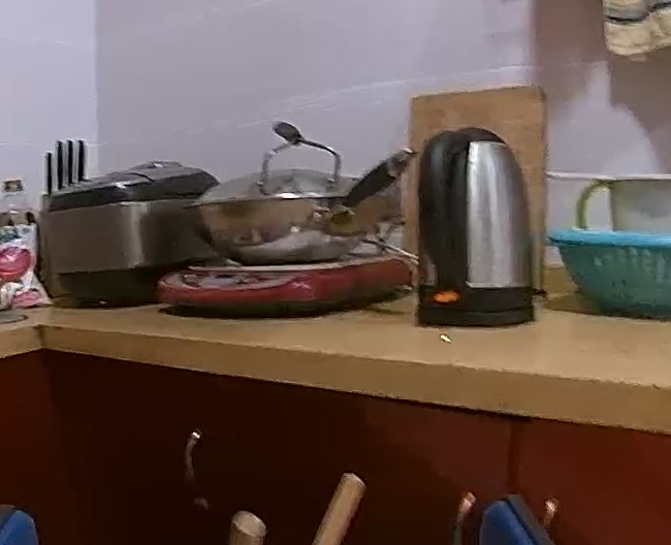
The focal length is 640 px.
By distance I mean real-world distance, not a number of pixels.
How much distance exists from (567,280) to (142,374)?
67.1 cm

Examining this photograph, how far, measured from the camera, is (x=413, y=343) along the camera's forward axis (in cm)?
65.2

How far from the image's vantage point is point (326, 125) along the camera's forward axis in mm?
1288

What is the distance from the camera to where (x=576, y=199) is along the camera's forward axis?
85.0 cm

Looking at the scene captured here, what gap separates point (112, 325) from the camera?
0.863 meters

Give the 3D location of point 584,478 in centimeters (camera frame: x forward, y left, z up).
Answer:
(50.1, -22.1, -17.1)

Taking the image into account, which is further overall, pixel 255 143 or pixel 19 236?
pixel 255 143

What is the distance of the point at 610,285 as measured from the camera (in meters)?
0.777

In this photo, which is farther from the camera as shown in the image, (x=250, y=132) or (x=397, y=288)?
(x=250, y=132)

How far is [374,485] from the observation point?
609mm

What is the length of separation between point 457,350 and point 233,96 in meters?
1.001

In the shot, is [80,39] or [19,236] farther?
[80,39]

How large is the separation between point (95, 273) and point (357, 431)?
61.0 centimetres

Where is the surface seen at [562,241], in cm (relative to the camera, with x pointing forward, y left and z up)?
(80.3, -30.0, 4.6)

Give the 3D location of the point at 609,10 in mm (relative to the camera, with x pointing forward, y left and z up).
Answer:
(901, -452, 430)

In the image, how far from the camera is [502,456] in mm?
536

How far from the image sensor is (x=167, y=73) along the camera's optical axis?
1.527 meters

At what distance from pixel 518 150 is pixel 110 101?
1.141 meters

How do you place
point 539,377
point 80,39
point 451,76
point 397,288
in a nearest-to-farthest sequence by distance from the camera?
point 539,377 → point 397,288 → point 451,76 → point 80,39

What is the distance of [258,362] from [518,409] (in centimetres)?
28.4

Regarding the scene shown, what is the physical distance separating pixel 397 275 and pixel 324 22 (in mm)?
606

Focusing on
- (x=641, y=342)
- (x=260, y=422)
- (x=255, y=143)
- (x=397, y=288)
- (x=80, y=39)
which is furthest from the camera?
(x=80, y=39)

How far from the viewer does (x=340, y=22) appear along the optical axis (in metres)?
1.251
